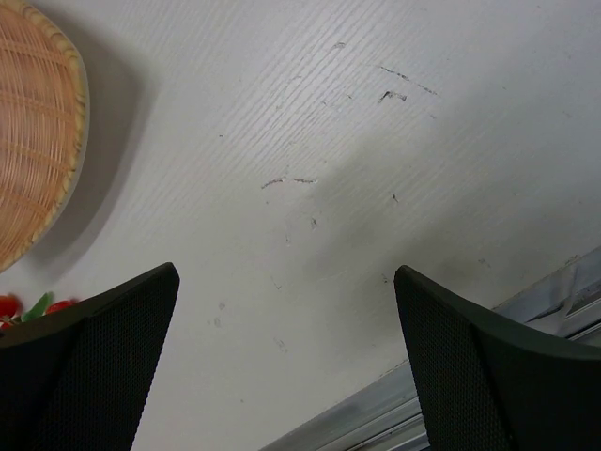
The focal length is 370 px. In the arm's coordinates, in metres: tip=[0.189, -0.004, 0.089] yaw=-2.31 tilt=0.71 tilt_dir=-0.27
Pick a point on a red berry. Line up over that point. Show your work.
Red berry: pixel (9, 303)
Spot straight below the gripper: (338, 225)
Error right in the image ≈ -0.326 m
Error up in the image ≈ -0.111 m
Image right, in the arm's axes = (cos(yaw), sin(yaw)) = (cos(-2.31), sin(-2.31)) = (-0.674, -0.739)
Image up, in the arm's axes = (-sin(yaw), cos(yaw)) = (0.739, -0.674)
Move = error right × image right + error up × image up = -0.326 × (-0.674, -0.739) + (-0.111) × (0.739, -0.674) = (0.138, 0.316) m
New position = tip + move = (0.189, -0.004) + (0.138, 0.316) = (0.327, 0.312) m
Distance to move = √(0.138² + 0.316²) = 0.345 m
Lined up before the move (within 0.02 m)? 0.345 ≥ 0.02, so no
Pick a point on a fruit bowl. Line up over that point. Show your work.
Fruit bowl: pixel (44, 105)
Spot straight below the gripper: (338, 225)
Error right in the image ≈ -0.224 m
Error up in the image ≈ 0.072 m
Image right, in the arm's axes = (cos(yaw), sin(yaw)) = (cos(-2.31), sin(-2.31)) = (-0.674, -0.739)
Image up, in the arm's axes = (-sin(yaw), cos(yaw)) = (0.739, -0.674)
Move = error right × image right + error up × image up = -0.224 × (-0.674, -0.739) + 0.072 × (0.739, -0.674) = (0.204, 0.117) m
New position = tip + move = (0.189, -0.004) + (0.204, 0.117) = (0.393, 0.113) m
Distance to move = √(0.204² + 0.117²) = 0.235 m
Lined up before the move (within 0.02 m)? 0.235 ≥ 0.02, so no
